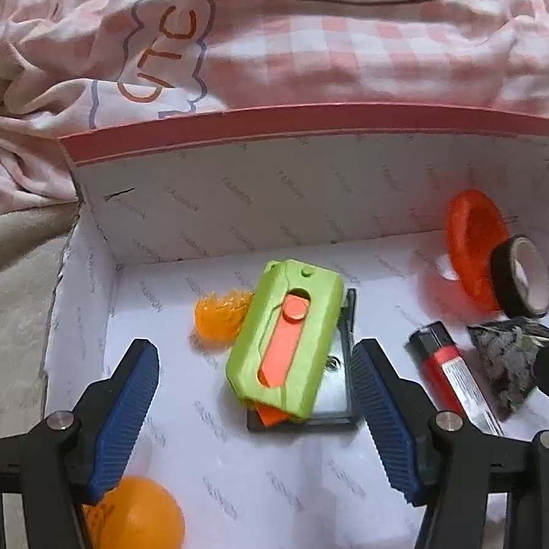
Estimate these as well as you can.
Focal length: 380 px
Prompt: If a robot that mixes up left and right were told to grab the one on the left in this view, which of the green-orange toy located at (294, 310) or the orange ball located at (137, 527) would it grab? Return JSON.
Response: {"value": "the green-orange toy"}

Prompt: If the orange ball located at (137, 527) were put where the green-orange toy located at (294, 310) is and the green-orange toy located at (294, 310) where the orange ball located at (137, 527) is, would the green-orange toy located at (294, 310) be moving toward the camera? Return JSON.
Response: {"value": "yes"}

Prompt: Pulling a blind down over this picture from the top, which disappears first: the green-orange toy located at (294, 310) or the orange ball located at (137, 527)? Return JSON.
Response: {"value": "the green-orange toy"}

Prompt: If a wiper moved leftward across the whole photo, which would it pass later, the orange ball located at (137, 527) or the green-orange toy located at (294, 310)? Return JSON.
Response: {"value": "the orange ball"}

Prompt: If an editor dragged the two together until they overlapped, respecting occlusion by depth, which of the orange ball located at (137, 527) or the green-orange toy located at (294, 310) would stay fully visible? Return JSON.
Response: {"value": "the orange ball"}

